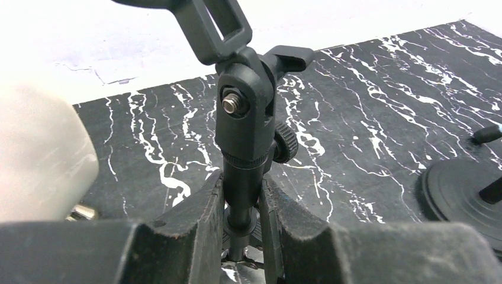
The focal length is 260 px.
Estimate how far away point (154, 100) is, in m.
0.361
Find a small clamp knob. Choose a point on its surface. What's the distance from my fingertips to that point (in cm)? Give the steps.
Where the fingertips would meet: pixel (242, 174), depth ≈ 14.9 cm
Small clamp knob: pixel (286, 147), depth ≈ 11.7 cm
Ahead = object depth - fingertip depth = 11.7 - 14.9 = -3.2 cm
Right of the fingertips ≈ 2.1 cm
Down from the fingertips ≈ -1.6 cm
Straight-line distance = √(ahead² + right² + down²) = √((-3.2)² + 2.1² + (-1.6)²) = 4.1 cm
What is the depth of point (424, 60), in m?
0.463
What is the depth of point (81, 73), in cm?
34.8
